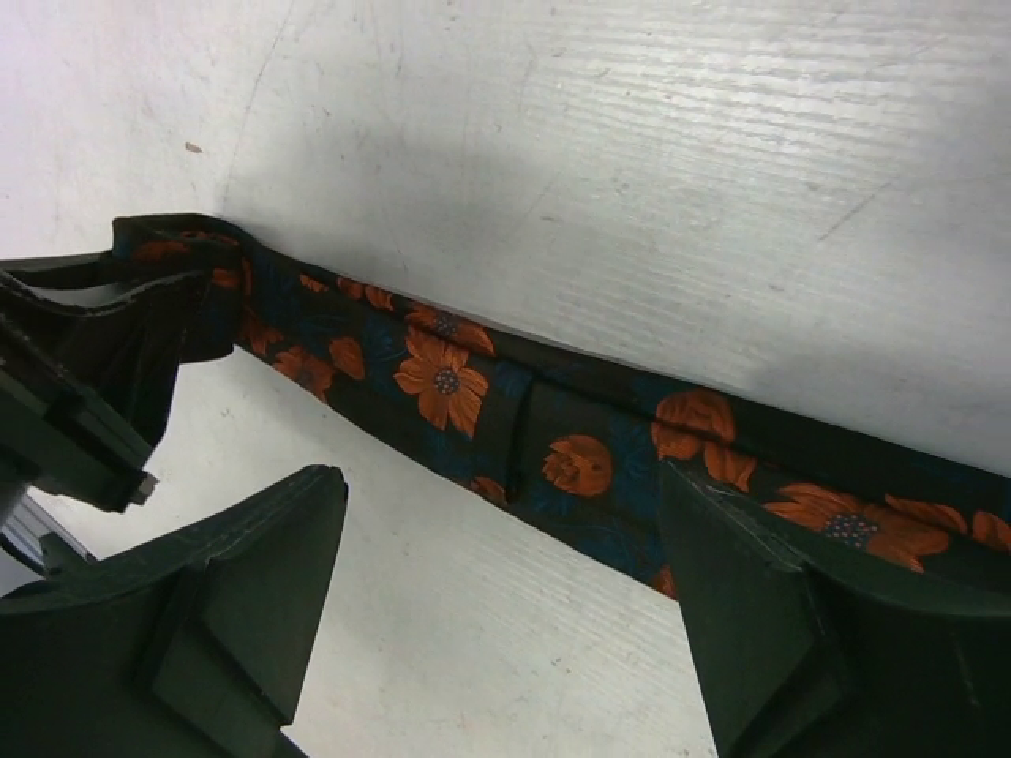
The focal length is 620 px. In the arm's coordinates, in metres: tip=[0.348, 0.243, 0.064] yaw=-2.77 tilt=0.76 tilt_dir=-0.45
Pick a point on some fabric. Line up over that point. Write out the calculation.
Fabric: pixel (559, 435)
Where the gripper would land: (589, 386)
Offset right in the picture ≈ -0.008 m
Offset up in the picture ≈ -0.017 m
Picture right, in the arm's axes = (cos(yaw), sin(yaw)) = (cos(-2.77), sin(-2.77)) = (-0.932, -0.363)
Picture up, in the arm's axes = (-sin(yaw), cos(yaw)) = (0.363, -0.932)
Move = offset right * picture right + offset up * picture up = -0.008 * (-0.932, -0.363) + (-0.017) * (0.363, -0.932) = (0.001, 0.019) m
Target = tip + move = (0.348, 0.243) + (0.001, 0.019) = (0.349, 0.262) m
Distance to move = sqrt(0.001^2 + 0.019^2) = 0.019 m
Lined up before the move (within 0.02 m)? 0.019 < 0.02, so yes
